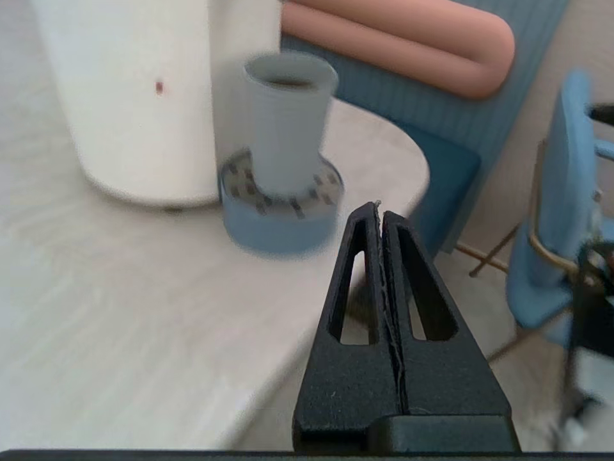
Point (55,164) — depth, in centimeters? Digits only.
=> 48.5
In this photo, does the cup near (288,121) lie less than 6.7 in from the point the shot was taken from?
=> no
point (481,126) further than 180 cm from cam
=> no
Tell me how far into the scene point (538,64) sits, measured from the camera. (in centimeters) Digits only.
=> 107.6
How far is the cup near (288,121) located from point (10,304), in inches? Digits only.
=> 10.3
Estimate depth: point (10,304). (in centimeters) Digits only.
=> 34.1
